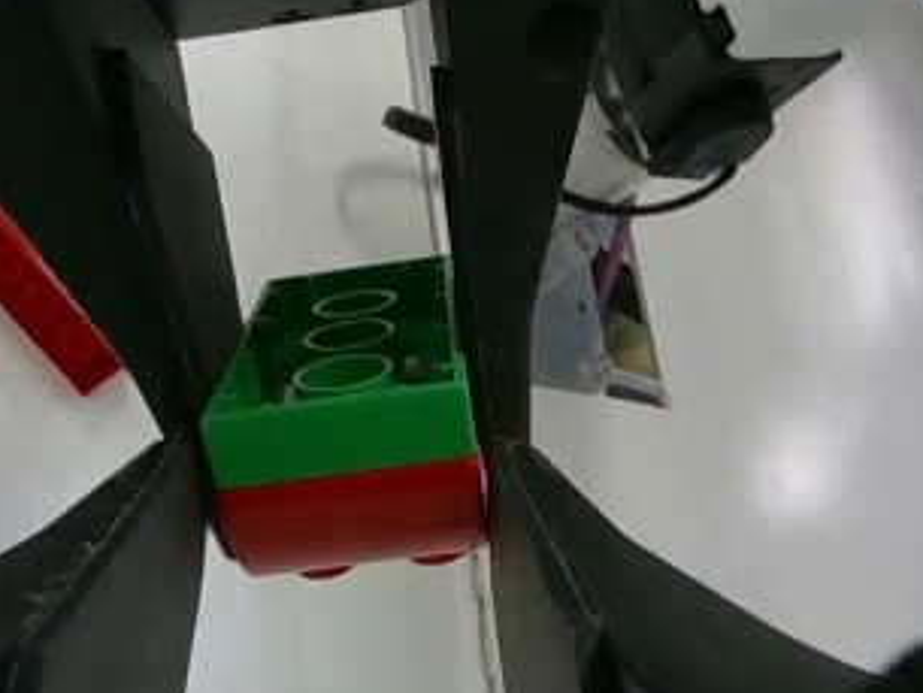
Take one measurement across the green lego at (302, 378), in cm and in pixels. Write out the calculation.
Real span ≈ 3.1 cm
Opposite edges: (218, 390), (458, 356)
Span in the image = √((458 − 218)² + (390 − 356)²) = 242 px
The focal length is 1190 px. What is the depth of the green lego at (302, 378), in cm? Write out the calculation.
Depth = focal length × real span / span in the image = 1190 × 3.1 / 242 = 15.2 cm
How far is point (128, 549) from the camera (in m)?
0.110
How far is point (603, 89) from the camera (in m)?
0.465
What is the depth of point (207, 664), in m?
0.374
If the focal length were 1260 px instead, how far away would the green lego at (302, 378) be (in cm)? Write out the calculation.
Depth = focal length × real span / span in the image = 1260 × 3.1 / 242 = 16.1 cm
